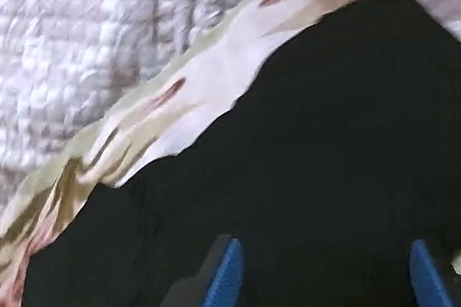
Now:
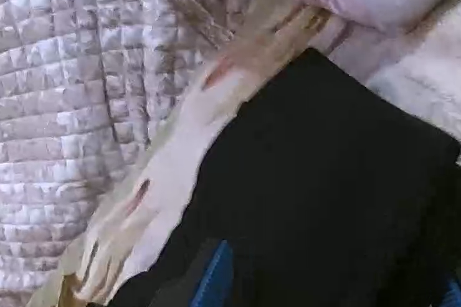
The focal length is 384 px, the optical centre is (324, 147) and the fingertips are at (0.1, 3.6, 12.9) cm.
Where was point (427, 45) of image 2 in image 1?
out of view
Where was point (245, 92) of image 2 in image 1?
[309, 15]
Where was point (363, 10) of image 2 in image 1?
out of view
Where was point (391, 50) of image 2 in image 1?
[460, 9]
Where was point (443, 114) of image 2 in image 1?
out of view
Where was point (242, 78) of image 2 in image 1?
[307, 3]
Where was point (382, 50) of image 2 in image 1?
[451, 7]
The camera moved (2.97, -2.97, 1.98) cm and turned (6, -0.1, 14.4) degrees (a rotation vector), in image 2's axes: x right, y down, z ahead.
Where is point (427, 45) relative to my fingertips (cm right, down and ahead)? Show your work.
Same point in image 1: out of view, so can't triangulate
Depth by eye ≈ 18.5 cm
Right of the camera ≈ 5.3 cm
Down from the camera ≈ -5.2 cm
From the fingertips = (right, down, depth) - fingertips = (5.3, -5.2, 18.5) - (0.1, 3.6, 12.9) = (5.2, -8.8, 5.6) cm
Would closing now pinch that exact spot? no
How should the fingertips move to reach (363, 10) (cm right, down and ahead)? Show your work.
Same point in image 1: out of view, so can't triangulate
Depth by eye ≈ 23.3 cm
Right of the camera ≈ 2.5 cm
Down from the camera ≈ -8.7 cm
From the fingertips = (right, down, depth) - fingertips = (2.5, -8.7, 23.3) - (0.1, 3.6, 12.9) = (2.4, -12.3, 10.4) cm
Would closing now pinch that exact spot? no
